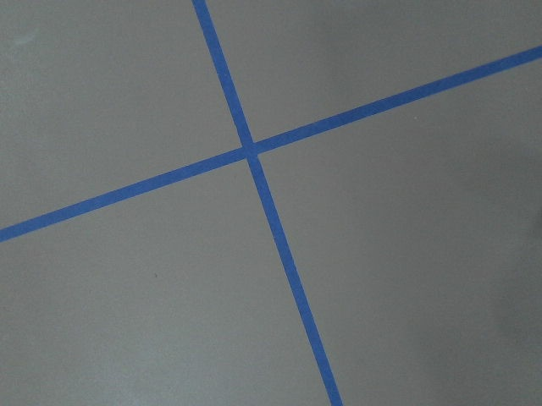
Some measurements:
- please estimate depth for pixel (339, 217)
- about 13.2in
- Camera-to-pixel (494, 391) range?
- about 14.0in
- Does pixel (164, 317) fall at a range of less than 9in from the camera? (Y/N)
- N
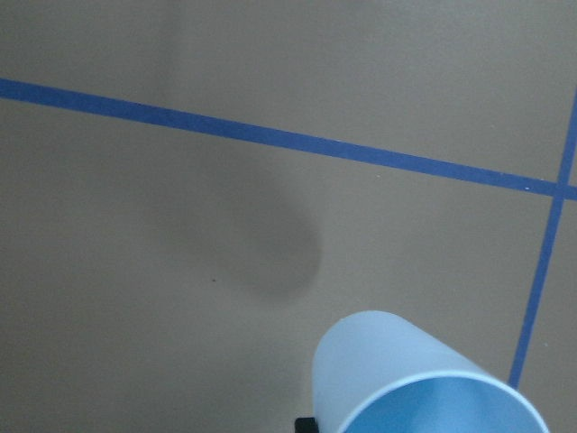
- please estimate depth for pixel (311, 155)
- about 10.1in
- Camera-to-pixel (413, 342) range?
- about 6.8in
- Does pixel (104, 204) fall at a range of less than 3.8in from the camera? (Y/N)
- N
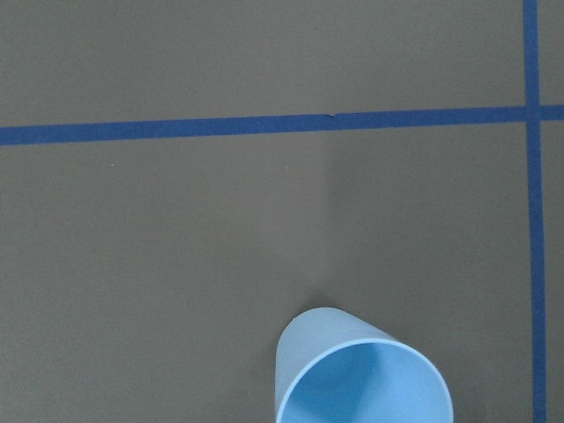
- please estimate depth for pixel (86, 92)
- about 9.0in
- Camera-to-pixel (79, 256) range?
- about 9.1in
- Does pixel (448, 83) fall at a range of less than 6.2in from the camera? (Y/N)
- N
